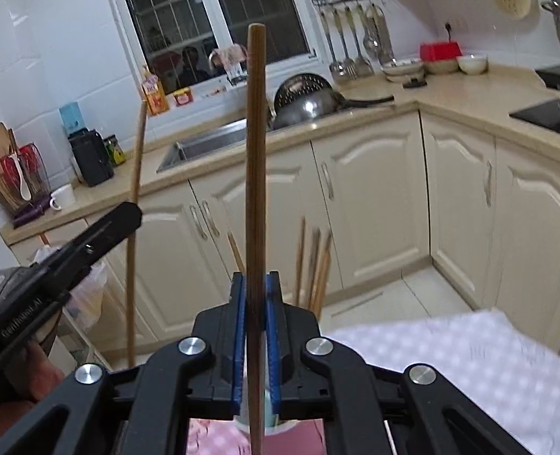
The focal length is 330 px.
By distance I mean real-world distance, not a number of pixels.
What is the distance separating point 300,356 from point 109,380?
4.7 cm

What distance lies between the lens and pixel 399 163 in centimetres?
117.7

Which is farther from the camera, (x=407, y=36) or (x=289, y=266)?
(x=407, y=36)

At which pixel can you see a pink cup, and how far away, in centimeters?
[291, 446], 25.6 centimeters

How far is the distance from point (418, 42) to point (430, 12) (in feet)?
0.666

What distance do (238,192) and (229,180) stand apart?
0.051 metres

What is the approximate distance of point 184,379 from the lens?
0.070 meters

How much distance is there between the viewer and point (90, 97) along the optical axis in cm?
134.4

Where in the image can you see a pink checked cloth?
(469,384)

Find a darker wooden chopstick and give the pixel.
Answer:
(256, 169)

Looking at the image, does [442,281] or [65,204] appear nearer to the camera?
[65,204]

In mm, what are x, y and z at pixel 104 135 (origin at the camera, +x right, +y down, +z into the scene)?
(-869, -449, 1445)

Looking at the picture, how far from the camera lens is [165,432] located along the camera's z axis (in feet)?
0.172

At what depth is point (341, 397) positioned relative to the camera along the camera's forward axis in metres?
0.064

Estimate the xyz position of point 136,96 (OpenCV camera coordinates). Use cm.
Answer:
(-69.1, -62.6, 141.5)

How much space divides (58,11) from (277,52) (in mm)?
1162

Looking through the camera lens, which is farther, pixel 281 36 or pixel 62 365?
pixel 281 36

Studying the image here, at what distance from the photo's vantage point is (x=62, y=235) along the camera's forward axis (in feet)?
3.532

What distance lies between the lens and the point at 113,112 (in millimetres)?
1413

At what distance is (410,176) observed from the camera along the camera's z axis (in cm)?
121.3

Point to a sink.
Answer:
[199, 144]
